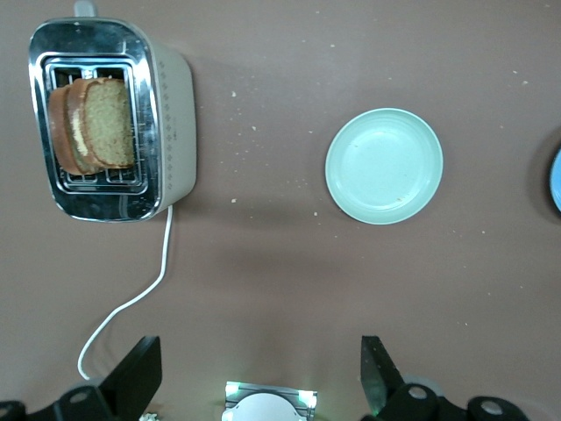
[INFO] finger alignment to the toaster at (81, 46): 23 cm left and 24 cm up
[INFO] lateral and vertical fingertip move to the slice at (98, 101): 20 cm left and 17 cm up
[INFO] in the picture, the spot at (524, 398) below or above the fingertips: below
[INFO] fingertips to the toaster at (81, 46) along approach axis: 25 cm
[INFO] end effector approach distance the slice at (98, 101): 24 cm
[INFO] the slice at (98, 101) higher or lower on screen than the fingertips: higher
